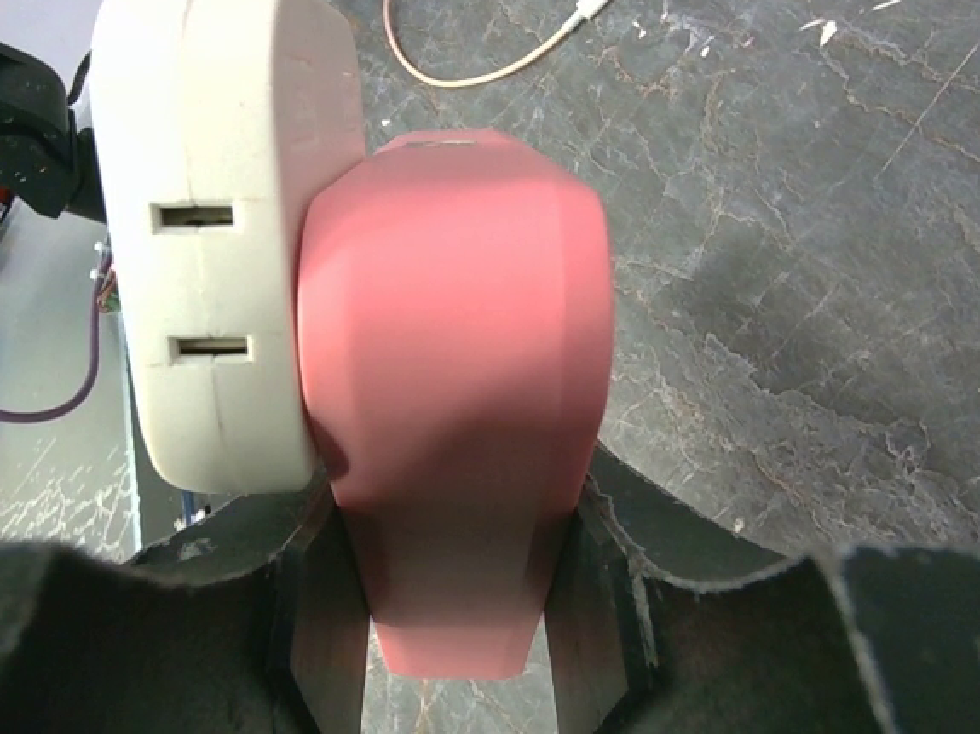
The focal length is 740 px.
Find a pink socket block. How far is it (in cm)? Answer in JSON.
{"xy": [452, 247], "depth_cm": 6.9}
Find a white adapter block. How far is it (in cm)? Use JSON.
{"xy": [227, 70], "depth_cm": 6.5}
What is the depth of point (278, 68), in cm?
6.7
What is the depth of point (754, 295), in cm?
23.1
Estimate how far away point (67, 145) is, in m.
0.473
